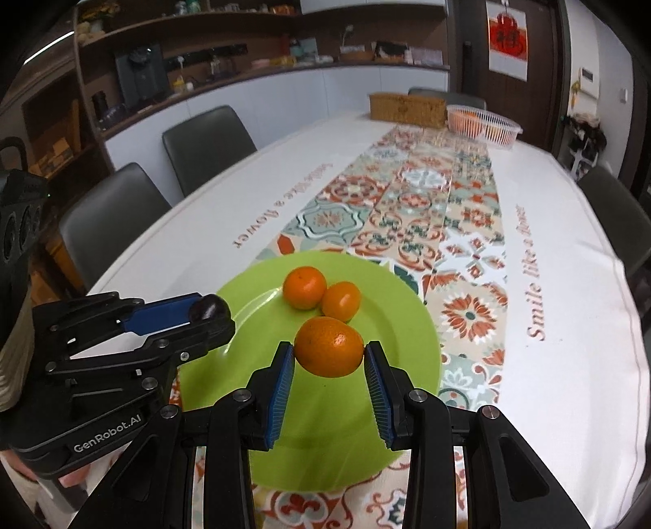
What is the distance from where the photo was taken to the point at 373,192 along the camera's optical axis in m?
0.379

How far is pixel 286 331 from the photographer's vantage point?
220mm

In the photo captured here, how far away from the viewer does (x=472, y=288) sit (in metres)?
0.236

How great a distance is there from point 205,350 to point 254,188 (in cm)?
39.3

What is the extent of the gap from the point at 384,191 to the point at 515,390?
0.331 metres

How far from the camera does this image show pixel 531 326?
0.194 meters

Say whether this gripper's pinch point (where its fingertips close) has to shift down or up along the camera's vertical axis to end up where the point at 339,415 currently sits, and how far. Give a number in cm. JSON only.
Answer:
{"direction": "down", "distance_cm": 6.3}

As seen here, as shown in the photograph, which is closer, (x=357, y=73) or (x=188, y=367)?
(x=188, y=367)

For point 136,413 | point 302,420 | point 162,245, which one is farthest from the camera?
point 162,245

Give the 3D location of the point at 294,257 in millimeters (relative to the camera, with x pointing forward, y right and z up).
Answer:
(261, -36, 23)

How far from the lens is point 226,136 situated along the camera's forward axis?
864mm

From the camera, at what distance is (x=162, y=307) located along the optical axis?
133mm

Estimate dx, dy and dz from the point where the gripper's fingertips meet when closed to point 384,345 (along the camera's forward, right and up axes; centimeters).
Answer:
(7.0, 4.5, -1.7)

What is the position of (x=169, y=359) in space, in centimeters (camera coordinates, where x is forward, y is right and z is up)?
(9.0, -7.0, -3.5)

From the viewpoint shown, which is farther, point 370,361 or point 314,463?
point 314,463

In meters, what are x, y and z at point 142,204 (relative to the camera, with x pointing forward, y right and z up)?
(0.611, -0.598, 0.242)

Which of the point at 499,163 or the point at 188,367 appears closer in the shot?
the point at 188,367

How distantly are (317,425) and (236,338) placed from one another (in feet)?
0.359

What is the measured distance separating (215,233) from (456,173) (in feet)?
1.483

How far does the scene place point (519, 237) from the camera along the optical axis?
0.282 metres

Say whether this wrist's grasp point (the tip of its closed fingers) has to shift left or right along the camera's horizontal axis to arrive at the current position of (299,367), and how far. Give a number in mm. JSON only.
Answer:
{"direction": "left", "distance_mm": 25}

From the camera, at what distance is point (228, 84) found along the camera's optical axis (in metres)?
0.837

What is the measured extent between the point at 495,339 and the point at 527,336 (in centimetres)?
4.1

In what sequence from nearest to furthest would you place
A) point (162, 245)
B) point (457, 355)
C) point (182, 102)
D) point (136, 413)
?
point (136, 413) < point (457, 355) < point (162, 245) < point (182, 102)

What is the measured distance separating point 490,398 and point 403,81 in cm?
181.5

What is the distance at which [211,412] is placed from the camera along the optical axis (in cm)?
6.6

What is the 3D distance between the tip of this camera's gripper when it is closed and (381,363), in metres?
0.037
